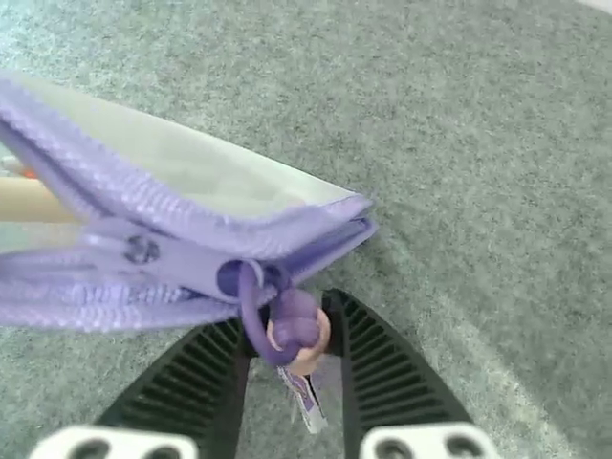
**Question:** Give the depth of pixel column 491, row 248 relative to the camera. Measure in m. Tell me briefly.
**Answer:** About 0.26 m.

**Question:** Locate the pouch and estimate the distance from the camera (m).
**Answer:** column 172, row 239, 0.10 m

